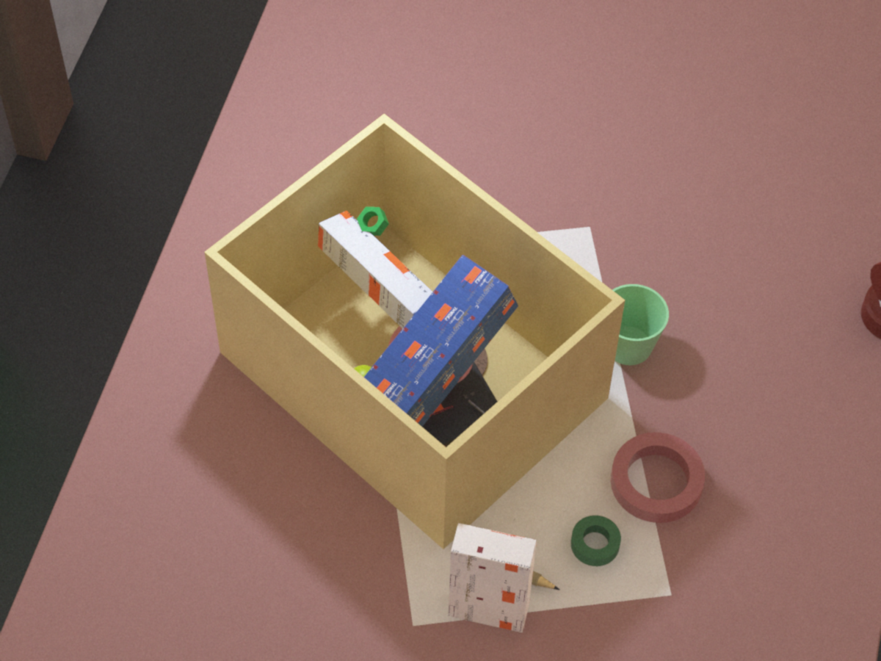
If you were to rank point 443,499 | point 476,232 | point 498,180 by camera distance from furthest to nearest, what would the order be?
1. point 498,180
2. point 476,232
3. point 443,499

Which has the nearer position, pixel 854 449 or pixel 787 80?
pixel 854 449

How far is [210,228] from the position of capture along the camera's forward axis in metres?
2.524

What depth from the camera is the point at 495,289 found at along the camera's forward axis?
7.220ft

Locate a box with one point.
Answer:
[372,267]

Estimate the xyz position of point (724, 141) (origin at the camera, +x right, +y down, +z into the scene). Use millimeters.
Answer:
(395, -263, 2618)

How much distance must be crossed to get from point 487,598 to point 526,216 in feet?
1.991

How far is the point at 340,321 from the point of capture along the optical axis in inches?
96.05

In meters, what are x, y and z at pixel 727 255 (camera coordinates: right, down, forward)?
(0.382, -0.099, 2.509)

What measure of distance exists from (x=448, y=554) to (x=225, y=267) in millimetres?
435

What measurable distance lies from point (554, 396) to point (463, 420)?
0.143m

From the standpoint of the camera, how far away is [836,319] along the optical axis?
8.057 ft

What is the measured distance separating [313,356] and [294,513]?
8.71 inches

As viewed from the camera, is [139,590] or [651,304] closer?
[139,590]

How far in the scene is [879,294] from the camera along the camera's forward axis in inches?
94.25

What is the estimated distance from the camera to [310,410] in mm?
2302

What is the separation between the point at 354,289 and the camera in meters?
2.467

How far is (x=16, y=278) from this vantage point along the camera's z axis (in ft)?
11.851
